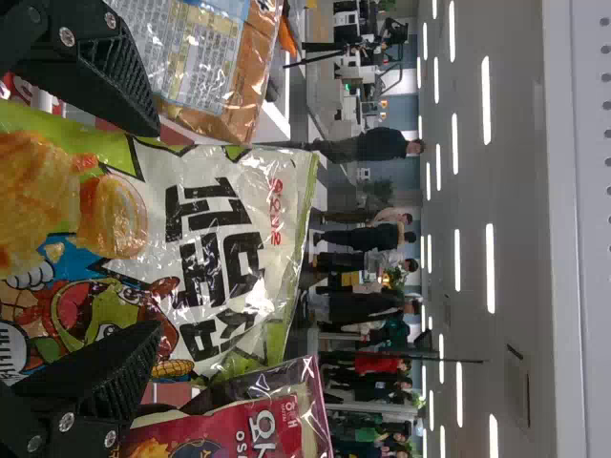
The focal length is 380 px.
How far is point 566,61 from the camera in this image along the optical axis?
210 mm

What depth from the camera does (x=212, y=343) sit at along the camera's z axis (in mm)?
215

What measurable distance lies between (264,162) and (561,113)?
174 mm

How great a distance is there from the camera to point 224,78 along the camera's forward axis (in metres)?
0.231

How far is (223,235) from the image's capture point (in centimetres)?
21.4

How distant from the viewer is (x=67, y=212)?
7.17 inches

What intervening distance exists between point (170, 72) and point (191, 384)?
0.184 meters

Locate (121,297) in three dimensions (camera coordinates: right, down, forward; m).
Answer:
(-0.097, 0.036, 0.193)

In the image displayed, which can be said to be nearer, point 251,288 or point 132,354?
point 132,354

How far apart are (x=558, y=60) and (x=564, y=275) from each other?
12.1 cm

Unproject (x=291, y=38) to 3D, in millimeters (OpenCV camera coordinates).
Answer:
(-67, -702, 1392)

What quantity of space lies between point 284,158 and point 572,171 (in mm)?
168

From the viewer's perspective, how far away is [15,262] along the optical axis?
0.574 ft

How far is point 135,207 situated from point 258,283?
0.081 meters

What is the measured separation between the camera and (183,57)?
0.219 metres

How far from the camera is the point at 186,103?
0.227 meters

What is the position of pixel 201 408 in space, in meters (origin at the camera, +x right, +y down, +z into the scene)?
(-0.062, 0.105, 0.215)

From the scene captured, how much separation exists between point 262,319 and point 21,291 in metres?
0.123

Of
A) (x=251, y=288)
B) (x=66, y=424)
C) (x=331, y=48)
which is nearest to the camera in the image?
(x=66, y=424)

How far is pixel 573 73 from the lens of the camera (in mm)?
210

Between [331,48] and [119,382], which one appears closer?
[119,382]

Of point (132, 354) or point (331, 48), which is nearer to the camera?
point (132, 354)

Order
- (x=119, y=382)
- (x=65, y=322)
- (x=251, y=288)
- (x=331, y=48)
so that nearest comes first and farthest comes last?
1. (x=119, y=382)
2. (x=65, y=322)
3. (x=251, y=288)
4. (x=331, y=48)
